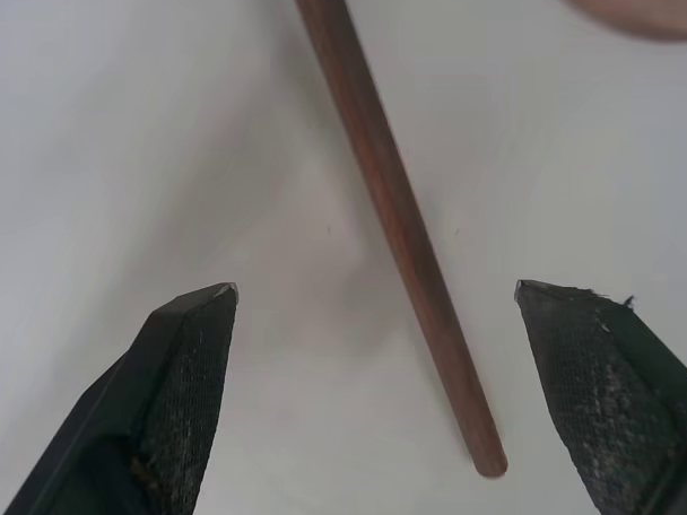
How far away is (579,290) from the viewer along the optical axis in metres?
0.086

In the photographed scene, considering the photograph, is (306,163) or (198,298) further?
(306,163)

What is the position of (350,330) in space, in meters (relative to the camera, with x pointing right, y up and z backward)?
(0.003, -0.024, -0.149)

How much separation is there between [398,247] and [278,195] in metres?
0.041

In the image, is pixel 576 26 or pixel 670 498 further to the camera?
pixel 576 26

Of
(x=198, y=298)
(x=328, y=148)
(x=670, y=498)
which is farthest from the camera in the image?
(x=328, y=148)

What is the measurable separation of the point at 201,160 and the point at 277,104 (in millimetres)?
29

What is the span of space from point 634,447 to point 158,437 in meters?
0.068

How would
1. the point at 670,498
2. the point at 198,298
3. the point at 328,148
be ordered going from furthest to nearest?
the point at 328,148
the point at 198,298
the point at 670,498

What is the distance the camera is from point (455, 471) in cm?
16.1

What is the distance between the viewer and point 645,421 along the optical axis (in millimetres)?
62

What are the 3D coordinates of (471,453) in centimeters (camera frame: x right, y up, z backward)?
(4.6, -7.1, -15.9)

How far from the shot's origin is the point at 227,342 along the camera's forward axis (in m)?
0.097

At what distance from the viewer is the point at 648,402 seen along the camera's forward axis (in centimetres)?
6.1

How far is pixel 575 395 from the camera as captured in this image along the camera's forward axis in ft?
0.257

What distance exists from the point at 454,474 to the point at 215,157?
139mm

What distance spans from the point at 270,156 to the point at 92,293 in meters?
0.072

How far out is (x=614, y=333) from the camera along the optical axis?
0.069 meters

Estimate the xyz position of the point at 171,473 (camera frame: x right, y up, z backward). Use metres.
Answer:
(-0.025, -0.032, -0.065)

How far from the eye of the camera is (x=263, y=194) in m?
0.140

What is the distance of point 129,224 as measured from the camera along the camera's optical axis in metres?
0.139

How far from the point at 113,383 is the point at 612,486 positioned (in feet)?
0.255

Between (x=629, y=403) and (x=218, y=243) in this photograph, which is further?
(x=218, y=243)
